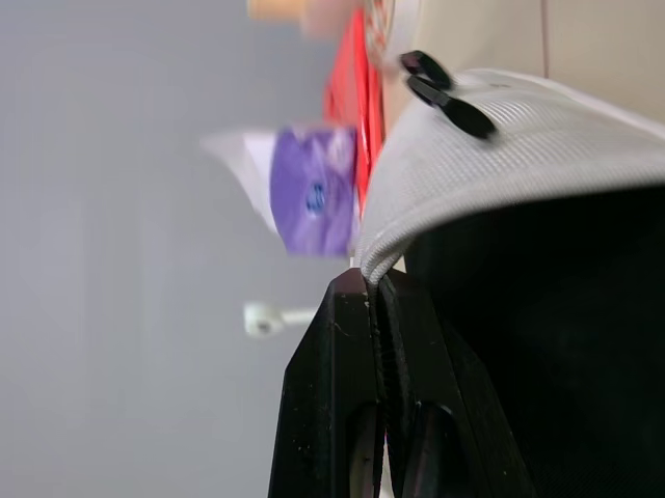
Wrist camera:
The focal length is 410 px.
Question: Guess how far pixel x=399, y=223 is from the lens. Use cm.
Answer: 7.8 centimetres

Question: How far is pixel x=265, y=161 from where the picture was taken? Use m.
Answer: 0.376 metres

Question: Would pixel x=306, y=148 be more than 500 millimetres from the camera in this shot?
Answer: No

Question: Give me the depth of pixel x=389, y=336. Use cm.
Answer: 7.0 centimetres

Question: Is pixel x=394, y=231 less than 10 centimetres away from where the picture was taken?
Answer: Yes

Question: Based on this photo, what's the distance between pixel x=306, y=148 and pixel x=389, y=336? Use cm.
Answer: 29.2 centimetres

